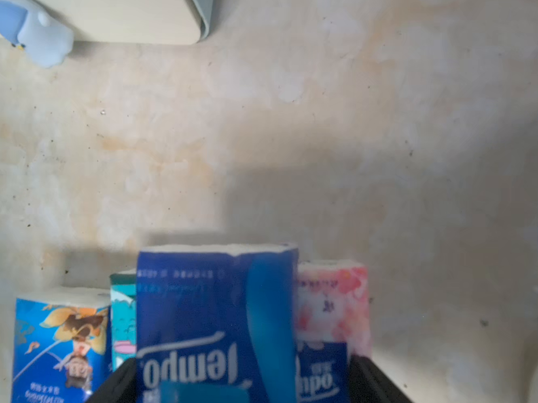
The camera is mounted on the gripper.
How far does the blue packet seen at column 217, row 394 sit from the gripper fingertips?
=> About 2.8 cm from the blue packet seen at column 217, row 394.
